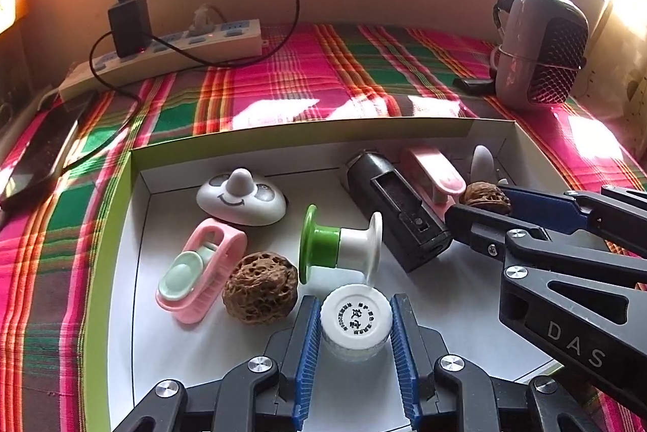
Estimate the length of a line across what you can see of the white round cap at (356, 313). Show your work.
Real span: about 2.9 cm
Edge pixels: (356, 284), (356, 360)
Span in the image = 360 - 284 = 76 px
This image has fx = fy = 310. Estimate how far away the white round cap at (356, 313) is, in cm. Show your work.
Depth = focal length * real span / span in the image = 310 * 2.9 / 76 = 11.8 cm
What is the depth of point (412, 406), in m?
0.071
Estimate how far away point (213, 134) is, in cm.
14.1
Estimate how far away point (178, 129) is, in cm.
19.6
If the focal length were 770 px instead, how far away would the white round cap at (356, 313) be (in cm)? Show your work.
Depth = focal length * real span / span in the image = 770 * 2.9 / 76 = 29.4 cm
